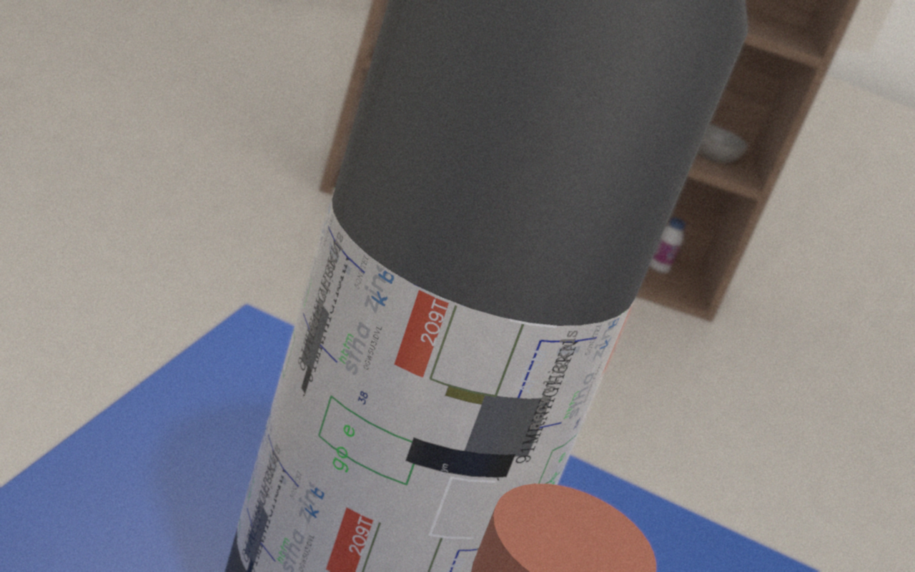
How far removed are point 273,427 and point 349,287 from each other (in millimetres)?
61

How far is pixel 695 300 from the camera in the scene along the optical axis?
7.856 ft

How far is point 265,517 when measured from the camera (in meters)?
0.36

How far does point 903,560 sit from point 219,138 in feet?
4.66

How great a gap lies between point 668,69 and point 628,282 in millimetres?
61

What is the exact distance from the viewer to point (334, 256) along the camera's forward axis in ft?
1.08

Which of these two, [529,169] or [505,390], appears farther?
[505,390]

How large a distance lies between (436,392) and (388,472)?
29 mm

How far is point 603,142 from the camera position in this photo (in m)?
0.29

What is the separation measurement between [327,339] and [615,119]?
3.88 inches

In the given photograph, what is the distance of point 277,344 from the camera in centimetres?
56.7

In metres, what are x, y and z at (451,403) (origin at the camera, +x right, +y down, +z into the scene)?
(-0.002, 0.030, 0.322)

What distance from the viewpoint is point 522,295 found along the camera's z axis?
309 mm

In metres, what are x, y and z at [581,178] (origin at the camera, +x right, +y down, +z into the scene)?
(0.029, -0.025, 0.295)

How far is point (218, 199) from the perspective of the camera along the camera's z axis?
7.186ft

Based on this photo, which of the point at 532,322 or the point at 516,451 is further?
the point at 516,451

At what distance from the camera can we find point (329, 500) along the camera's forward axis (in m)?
0.34

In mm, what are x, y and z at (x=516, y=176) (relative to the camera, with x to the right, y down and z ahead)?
(14, -25, 294)

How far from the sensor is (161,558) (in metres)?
0.43

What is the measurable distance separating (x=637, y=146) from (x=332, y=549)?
0.14m
